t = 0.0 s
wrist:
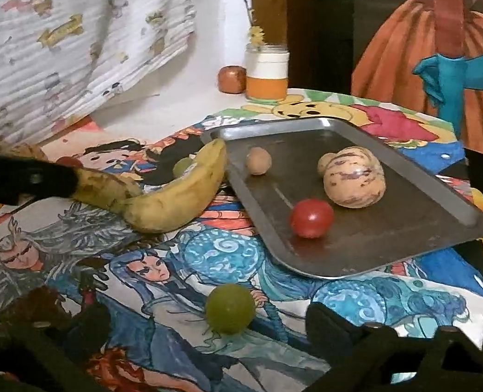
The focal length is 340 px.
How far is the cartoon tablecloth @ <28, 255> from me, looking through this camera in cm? 21.6 centimeters
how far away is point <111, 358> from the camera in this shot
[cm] 14.7 centimeters
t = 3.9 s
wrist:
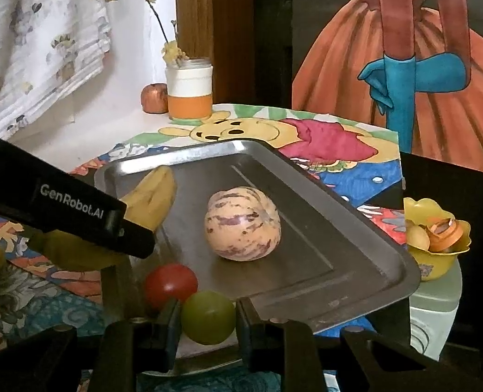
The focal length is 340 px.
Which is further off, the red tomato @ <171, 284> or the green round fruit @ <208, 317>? The red tomato
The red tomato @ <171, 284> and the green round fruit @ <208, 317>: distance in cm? 6.9 centimeters
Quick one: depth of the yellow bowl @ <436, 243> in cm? 57.0 centimeters
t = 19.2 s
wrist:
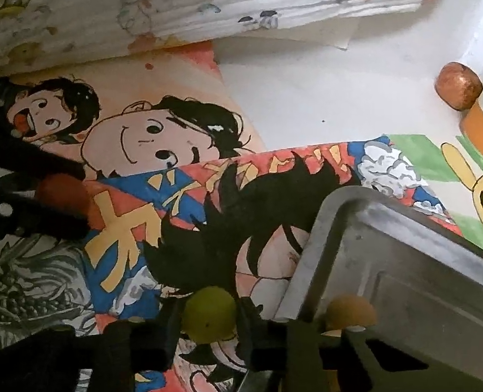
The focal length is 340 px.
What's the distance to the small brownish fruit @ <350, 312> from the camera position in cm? 16.2 centimeters
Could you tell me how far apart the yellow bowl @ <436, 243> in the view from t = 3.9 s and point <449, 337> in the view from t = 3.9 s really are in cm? 54.3 centimeters
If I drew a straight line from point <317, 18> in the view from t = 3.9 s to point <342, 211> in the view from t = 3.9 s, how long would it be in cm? 60.5 centimeters
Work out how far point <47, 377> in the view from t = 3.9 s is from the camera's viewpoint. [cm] 5.6 centimeters
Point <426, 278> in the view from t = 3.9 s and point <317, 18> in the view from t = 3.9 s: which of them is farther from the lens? Point <317, 18> in the view from t = 3.9 s
